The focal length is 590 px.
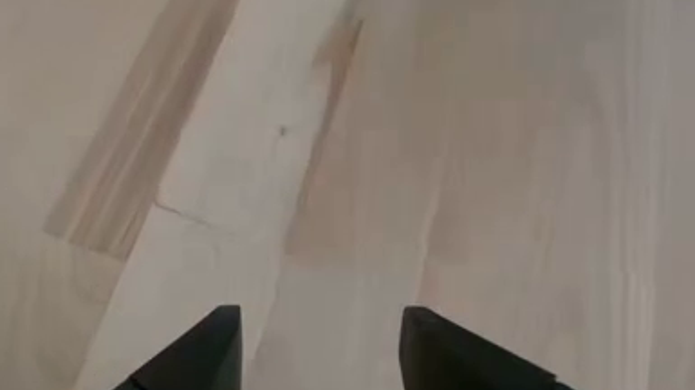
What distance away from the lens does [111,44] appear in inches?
7.84

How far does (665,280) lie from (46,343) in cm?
22.8

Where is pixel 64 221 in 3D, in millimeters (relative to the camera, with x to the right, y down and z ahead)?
(-89, 8, 173)

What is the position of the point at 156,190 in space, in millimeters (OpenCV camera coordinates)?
(-63, -2, 186)

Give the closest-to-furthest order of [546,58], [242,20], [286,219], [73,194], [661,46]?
[73,194] < [286,219] < [242,20] < [546,58] < [661,46]

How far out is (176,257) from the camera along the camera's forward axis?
7.13 inches

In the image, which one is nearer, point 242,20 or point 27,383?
point 27,383

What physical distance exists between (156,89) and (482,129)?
126mm

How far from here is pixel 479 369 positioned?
80mm

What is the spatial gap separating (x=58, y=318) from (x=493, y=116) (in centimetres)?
17.8

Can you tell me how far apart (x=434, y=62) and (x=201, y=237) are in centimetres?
12.0

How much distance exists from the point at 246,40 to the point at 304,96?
0.100 feet

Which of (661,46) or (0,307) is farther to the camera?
(661,46)

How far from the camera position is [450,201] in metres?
0.22

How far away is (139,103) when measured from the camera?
0.20 metres

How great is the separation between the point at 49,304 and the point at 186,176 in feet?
0.20

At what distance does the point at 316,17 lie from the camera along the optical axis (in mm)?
233

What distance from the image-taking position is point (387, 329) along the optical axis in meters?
0.20

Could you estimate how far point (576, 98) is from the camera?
0.864ft

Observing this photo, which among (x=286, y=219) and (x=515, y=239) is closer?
(x=286, y=219)

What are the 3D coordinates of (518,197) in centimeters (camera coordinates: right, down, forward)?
(6.4, 0.1, 23.5)

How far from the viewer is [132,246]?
0.18 m

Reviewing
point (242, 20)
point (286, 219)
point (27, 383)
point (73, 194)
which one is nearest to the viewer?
point (27, 383)
